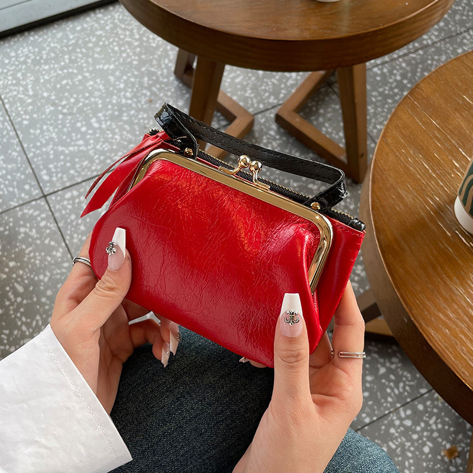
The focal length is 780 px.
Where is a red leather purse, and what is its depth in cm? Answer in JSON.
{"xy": [224, 236], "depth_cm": 45.9}
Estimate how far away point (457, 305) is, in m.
0.481
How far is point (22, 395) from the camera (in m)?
0.458
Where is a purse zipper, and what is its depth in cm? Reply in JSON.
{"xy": [290, 194], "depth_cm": 47.3}
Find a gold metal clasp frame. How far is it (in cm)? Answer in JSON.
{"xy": [254, 192], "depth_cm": 46.2}
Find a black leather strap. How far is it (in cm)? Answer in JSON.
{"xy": [266, 156], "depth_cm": 47.1}
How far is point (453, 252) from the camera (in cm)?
49.9
